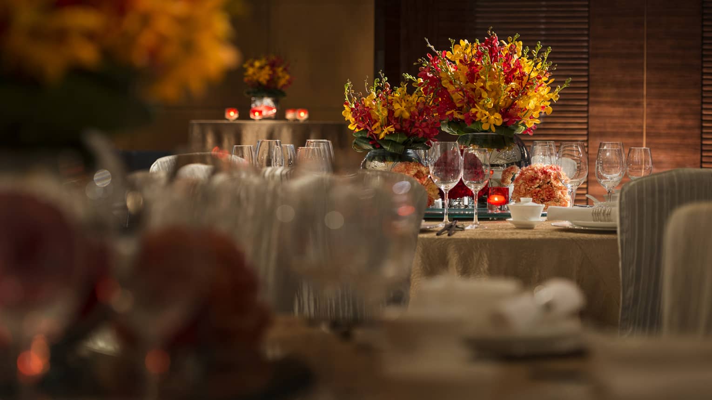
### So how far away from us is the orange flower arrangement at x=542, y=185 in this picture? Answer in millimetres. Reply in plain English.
The distance from the camera to the orange flower arrangement at x=542, y=185 is 3817mm.

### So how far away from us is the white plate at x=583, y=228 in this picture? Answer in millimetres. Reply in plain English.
The distance from the camera to the white plate at x=583, y=228 is 3392mm.

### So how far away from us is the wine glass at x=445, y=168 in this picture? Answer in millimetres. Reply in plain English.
The distance from the camera to the wine glass at x=445, y=168 is 3360mm.

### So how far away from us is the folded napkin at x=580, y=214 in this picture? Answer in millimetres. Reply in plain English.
The distance from the camera to the folded napkin at x=580, y=214 is 3475mm.

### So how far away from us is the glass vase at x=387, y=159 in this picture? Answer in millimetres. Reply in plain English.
The distance from the camera to the glass vase at x=387, y=159 is 3924mm.

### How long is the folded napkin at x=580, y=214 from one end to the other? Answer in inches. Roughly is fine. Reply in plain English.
A ruler laid along the folded napkin at x=580, y=214 would read about 8in.

